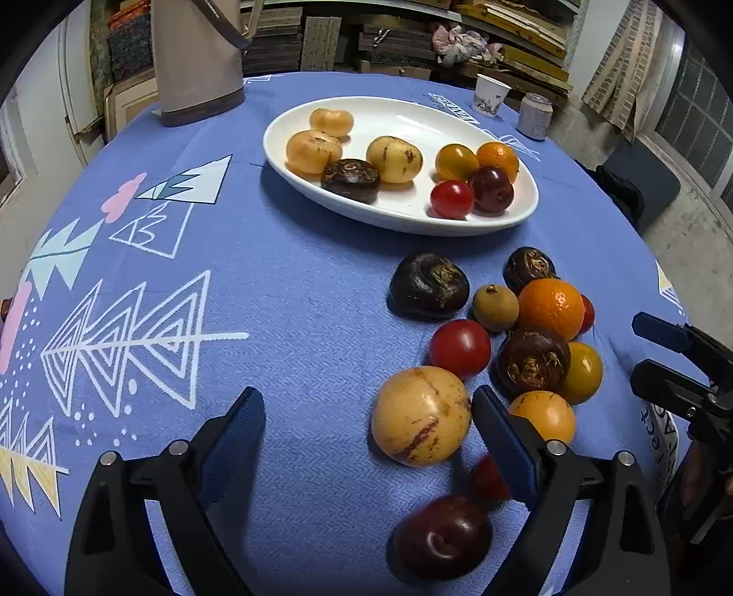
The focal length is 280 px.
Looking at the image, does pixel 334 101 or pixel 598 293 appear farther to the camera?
pixel 334 101

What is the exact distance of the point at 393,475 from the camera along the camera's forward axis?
11.3 cm

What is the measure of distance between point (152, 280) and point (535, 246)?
1.001 feet

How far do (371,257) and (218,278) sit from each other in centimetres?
9.9

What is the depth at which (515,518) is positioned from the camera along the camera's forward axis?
0.101 meters

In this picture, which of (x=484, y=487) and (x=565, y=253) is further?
(x=565, y=253)

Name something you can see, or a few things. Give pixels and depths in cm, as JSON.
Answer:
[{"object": "yellow streaked fruit", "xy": [421, 416], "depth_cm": 9.8}, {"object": "white plate", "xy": [517, 216], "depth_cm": 17.4}, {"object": "dark plum", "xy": [443, 536], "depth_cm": 7.5}, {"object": "orange", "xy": [551, 308], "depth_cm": 13.2}]

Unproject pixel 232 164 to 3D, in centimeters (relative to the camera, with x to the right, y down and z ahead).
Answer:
(-13.4, -14.6, 22.9)

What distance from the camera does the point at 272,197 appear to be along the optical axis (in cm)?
20.5

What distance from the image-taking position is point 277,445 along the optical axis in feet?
0.374

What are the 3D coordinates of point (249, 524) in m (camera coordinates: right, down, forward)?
(-0.052, 0.094, 0.091)

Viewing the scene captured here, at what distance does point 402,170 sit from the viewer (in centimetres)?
19.1

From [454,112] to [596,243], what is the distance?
13.32 inches

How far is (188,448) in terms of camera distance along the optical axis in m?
0.066

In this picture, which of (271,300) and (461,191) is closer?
(271,300)

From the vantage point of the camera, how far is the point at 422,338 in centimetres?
15.3

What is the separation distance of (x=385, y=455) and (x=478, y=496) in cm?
5.3

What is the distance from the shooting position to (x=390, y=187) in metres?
0.213
